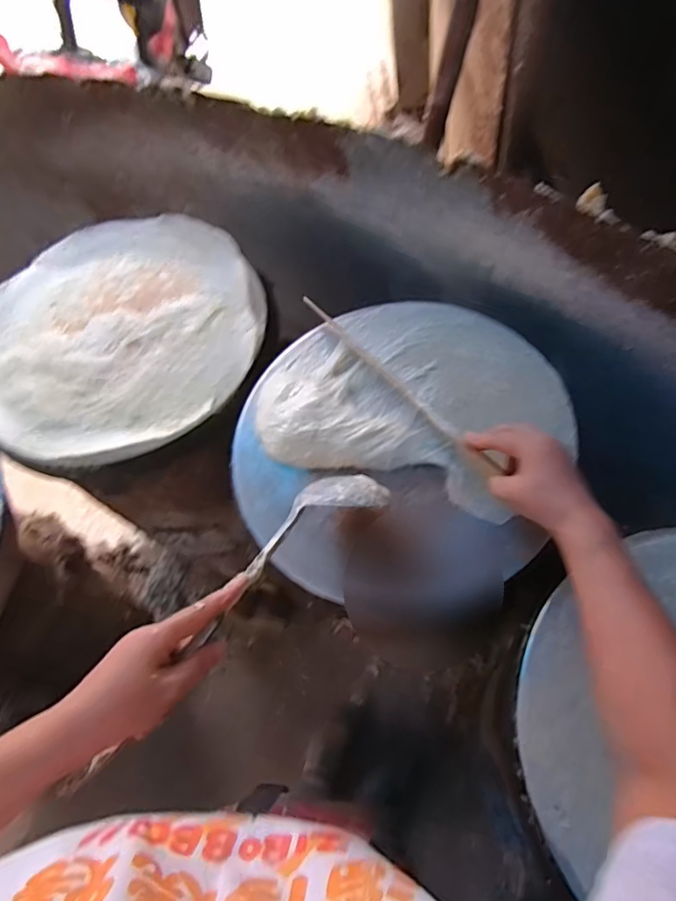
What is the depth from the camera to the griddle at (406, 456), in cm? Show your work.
Opposite edges: (231, 456), (576, 456)
True size across the line of sight ≈ 38.1 cm
Apparent size = 576 − 231 = 345 px
Focal length ≈ 520 px
Depth = focal length × true size ÷ apparent size = 520 × 38.1 ÷ 345 = 57.4 cm
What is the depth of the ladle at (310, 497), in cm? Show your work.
Opposite edges: (172, 658), (389, 491)
True size across the line of sight ≈ 23.6 cm
Apparent size = √((389 − 172)² + (658 − 491)²) = 274 px
Depth = focal length × true size ÷ apparent size = 520 × 23.6 ÷ 274 = 44.8 cm
